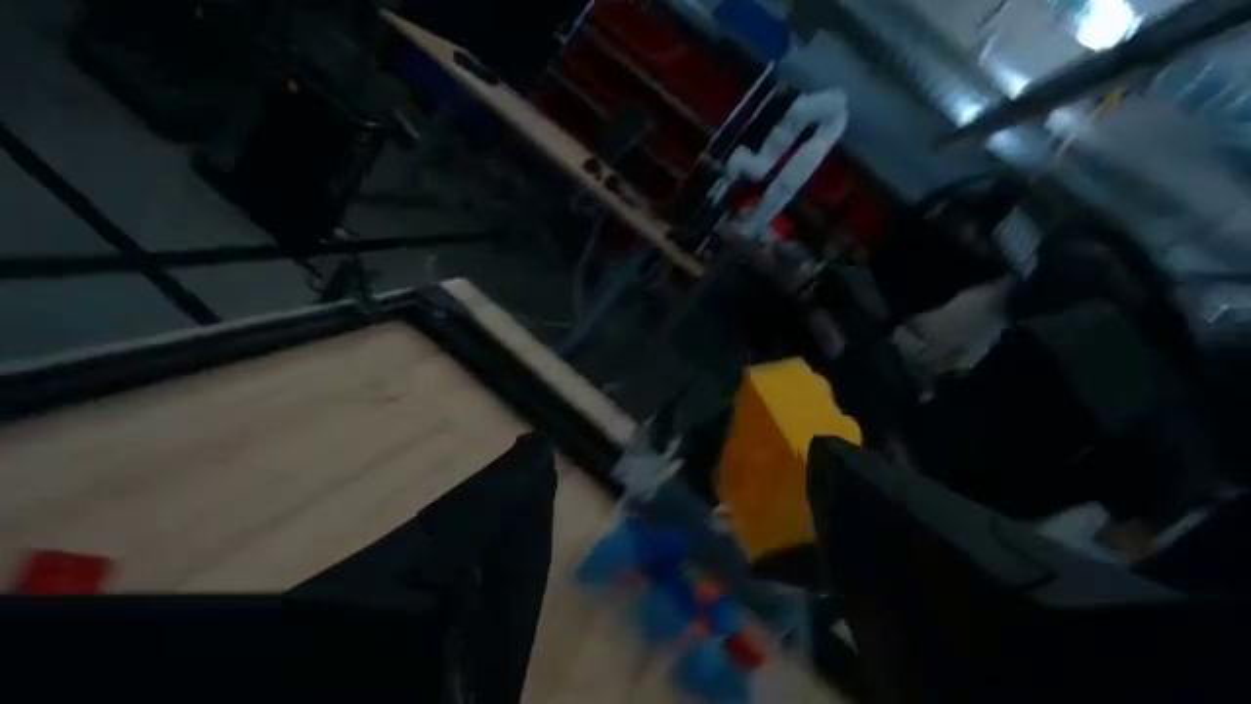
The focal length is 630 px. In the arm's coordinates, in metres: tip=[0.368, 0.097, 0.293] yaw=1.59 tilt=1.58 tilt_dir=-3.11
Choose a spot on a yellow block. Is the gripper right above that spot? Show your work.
Yellow block: pixel (788, 411)
Spot straight below the gripper: below the image
Error right in the image ≈ 0.039 m
Error up in the image ≈ 0.066 m
Image right, in the arm's axes = (cos(yaw), sin(yaw)) = (cos(1.59), sin(1.59)) = (-0.019, 1.000)
Image up, in the arm's axes = (-sin(yaw), cos(yaw)) = (-1.000, -0.019)
Move = error right · image right + error up · image up = 0.039 · (-0.019, 1.000) + 0.066 · (-1.000, -0.019) = (-0.067, 0.038) m
New position = tip + move = (0.368, 0.097) + (-0.067, 0.038) = (0.301, 0.135) m
Distance to move = √((-0.067)² + 0.038²) = 0.077 m
Lined up (within 0.02 m)? 0.077 ≥ 0.02, so no
